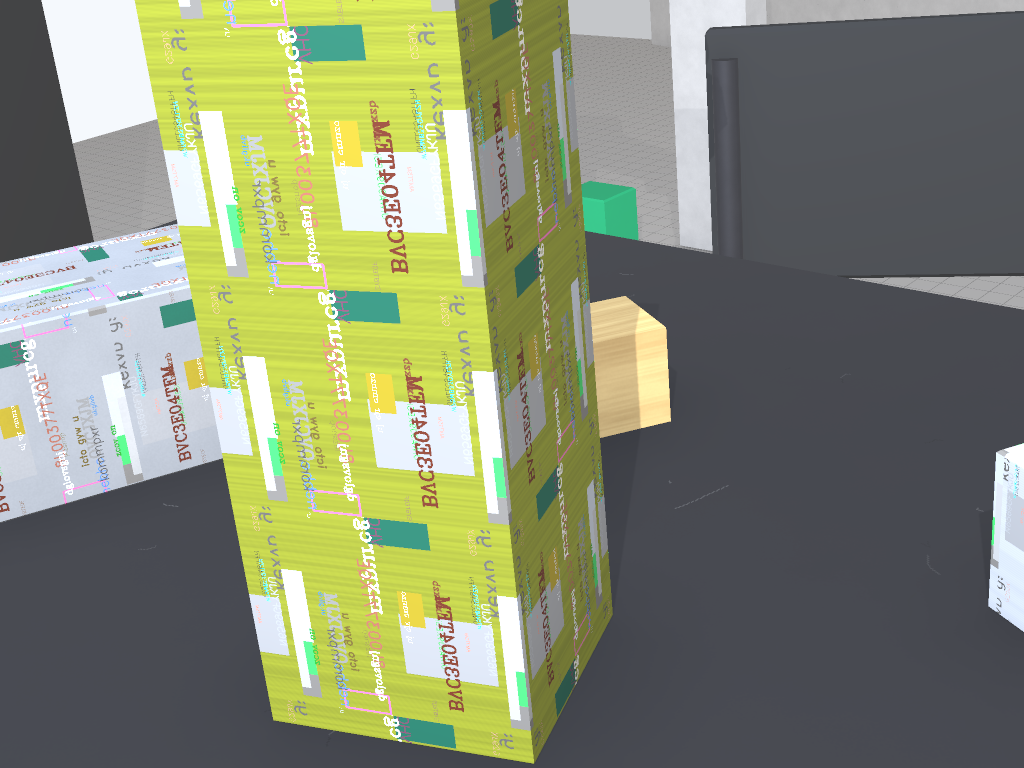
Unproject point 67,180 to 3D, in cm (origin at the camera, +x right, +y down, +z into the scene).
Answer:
(-84.8, -38.8, 274.7)

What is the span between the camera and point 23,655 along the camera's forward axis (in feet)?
1.387

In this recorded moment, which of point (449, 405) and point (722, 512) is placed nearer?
point (449, 405)

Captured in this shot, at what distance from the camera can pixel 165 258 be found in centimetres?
53.4

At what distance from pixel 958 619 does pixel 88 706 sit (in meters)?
0.241

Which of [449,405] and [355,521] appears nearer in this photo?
[449,405]

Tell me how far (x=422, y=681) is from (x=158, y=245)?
0.256m

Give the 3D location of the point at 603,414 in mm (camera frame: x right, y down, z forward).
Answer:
(33, 11, 516)

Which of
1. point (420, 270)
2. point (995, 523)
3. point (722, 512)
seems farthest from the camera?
point (722, 512)

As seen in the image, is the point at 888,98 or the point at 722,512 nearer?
the point at 722,512

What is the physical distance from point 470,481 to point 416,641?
50mm

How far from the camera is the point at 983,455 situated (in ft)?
1.579

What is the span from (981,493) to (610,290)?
23.7 cm

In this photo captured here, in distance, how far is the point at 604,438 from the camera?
0.519 m

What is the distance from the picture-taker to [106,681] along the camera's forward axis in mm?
407

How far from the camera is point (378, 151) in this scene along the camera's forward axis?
300 mm

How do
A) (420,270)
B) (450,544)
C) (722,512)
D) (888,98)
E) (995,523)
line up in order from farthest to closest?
(888,98) > (722,512) > (995,523) > (450,544) > (420,270)

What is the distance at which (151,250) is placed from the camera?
0.545 m

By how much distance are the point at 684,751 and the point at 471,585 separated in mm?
70

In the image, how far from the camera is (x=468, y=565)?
337 mm

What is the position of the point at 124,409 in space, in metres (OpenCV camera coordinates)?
(-0.137, 0.009, 0.507)

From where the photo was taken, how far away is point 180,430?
1.704 ft

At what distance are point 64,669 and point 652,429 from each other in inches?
8.64
